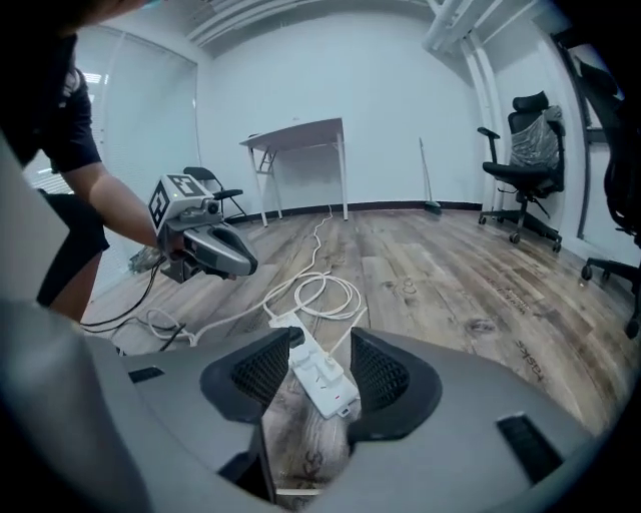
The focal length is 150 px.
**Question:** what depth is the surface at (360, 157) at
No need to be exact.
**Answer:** approx. 141 centimetres

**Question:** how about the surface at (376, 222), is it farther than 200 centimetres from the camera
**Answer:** no

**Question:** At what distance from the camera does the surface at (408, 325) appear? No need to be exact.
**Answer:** approx. 28 centimetres

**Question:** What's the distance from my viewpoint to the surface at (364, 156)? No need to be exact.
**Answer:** approx. 140 centimetres

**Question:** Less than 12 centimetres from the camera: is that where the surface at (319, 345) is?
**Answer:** no

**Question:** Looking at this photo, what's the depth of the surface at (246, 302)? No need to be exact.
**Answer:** approx. 41 centimetres

